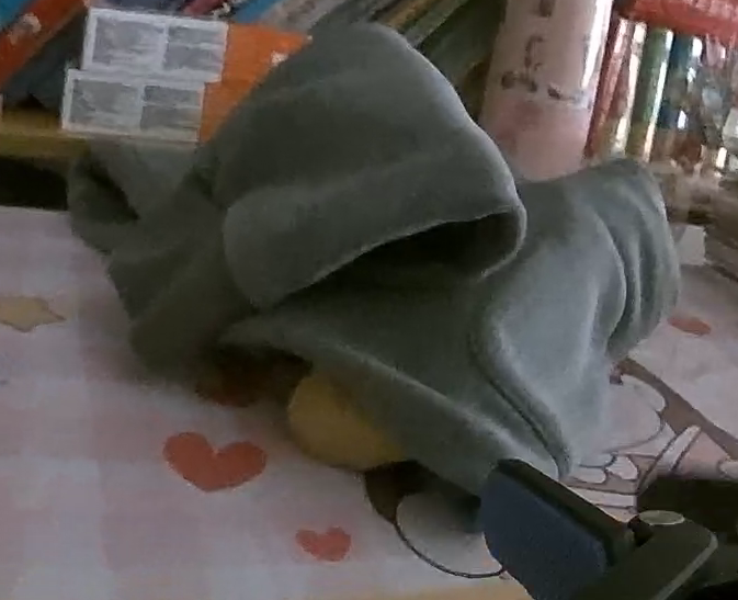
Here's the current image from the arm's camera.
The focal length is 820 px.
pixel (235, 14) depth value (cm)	54
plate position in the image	not in the image
